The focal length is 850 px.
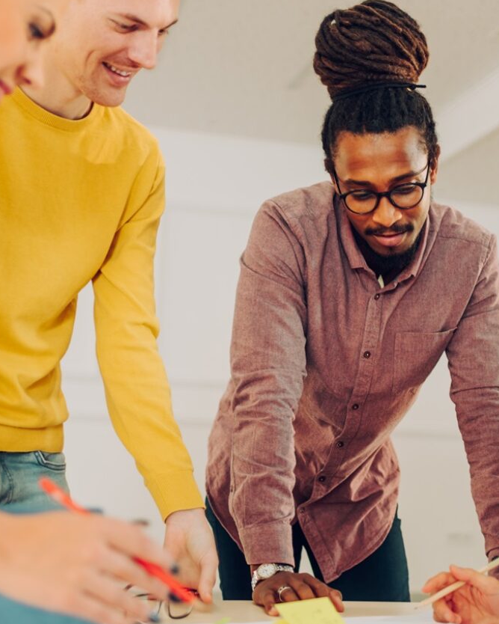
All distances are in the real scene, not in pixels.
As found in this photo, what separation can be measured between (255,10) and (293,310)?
6.75ft

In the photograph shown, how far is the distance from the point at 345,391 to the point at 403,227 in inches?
12.8

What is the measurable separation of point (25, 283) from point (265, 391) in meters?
0.42

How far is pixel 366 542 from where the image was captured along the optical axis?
1687mm

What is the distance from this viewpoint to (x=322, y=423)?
64.1 inches

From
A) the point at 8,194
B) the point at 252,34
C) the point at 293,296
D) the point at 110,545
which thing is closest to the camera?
the point at 110,545

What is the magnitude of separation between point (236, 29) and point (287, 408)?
2.34m

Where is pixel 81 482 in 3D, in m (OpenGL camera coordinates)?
(-0.81, -0.82, -4.07)

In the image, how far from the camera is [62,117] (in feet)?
4.25

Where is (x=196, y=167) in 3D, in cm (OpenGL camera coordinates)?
(-27, 74, -440)

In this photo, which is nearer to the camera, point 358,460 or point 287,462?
point 287,462

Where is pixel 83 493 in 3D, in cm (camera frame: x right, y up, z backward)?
(-80, -87, -406)

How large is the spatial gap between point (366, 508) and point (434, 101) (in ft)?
8.96

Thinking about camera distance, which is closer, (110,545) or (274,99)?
(110,545)

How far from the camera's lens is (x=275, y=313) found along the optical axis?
1.46 metres

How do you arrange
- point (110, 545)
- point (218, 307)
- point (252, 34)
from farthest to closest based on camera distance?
point (218, 307) → point (252, 34) → point (110, 545)

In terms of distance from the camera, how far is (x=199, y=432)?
4232mm

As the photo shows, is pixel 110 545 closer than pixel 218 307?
Yes

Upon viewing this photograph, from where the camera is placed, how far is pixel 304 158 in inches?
180

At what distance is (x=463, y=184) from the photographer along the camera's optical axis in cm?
443

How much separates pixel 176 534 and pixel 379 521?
67 centimetres

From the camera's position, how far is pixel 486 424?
1485mm

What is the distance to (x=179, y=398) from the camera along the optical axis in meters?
4.24
